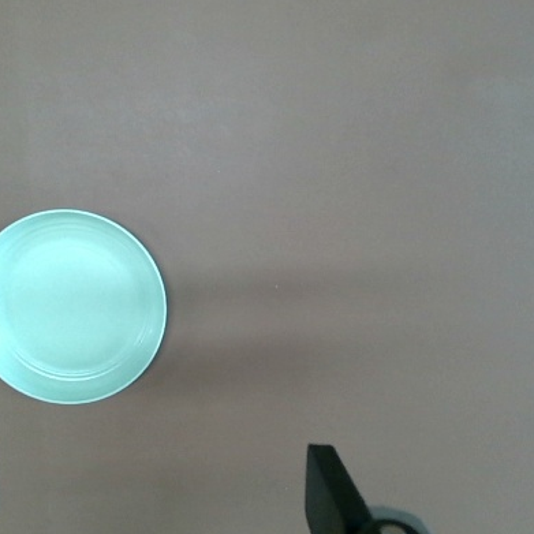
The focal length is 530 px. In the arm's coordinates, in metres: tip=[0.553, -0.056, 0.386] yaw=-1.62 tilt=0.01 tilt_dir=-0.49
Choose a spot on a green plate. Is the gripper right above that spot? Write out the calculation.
Green plate: pixel (66, 305)
Where the gripper would land: (174, 282)
Gap right in the picture ≈ -0.113 m
Gap up in the picture ≈ -0.022 m
Picture right, in the arm's axes = (cos(yaw), sin(yaw)) = (cos(-1.62), sin(-1.62)) = (-0.049, -0.999)
Picture up, in the arm's axes = (-sin(yaw), cos(yaw)) = (0.999, -0.049)
Move = gap right × picture right + gap up × picture up = -0.113 × (-0.049, -0.999) + (-0.022) × (0.999, -0.049) = (-0.016, 0.114) m
New position = tip + move = (0.553, -0.056) + (-0.016, 0.114) = (0.537, 0.058) m
Distance to move = √((-0.016)² + 0.114²) = 0.115 m
Lined up (within 0.02 m)? 0.115 ≥ 0.02, so no
